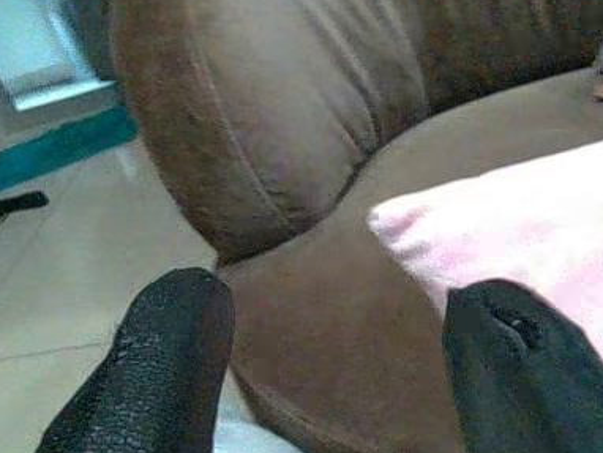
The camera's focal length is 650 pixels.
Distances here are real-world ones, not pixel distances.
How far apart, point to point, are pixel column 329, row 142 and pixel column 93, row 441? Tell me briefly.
Somewhere around 23.0 inches.
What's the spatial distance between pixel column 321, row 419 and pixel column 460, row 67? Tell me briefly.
approx 17.5 inches
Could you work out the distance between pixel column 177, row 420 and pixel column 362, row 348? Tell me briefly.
About 16.5 inches.
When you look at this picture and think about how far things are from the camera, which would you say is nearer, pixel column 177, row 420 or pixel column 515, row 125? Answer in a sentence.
Pixel column 177, row 420 is closer.
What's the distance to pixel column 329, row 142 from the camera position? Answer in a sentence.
I'd say 25.0 inches.
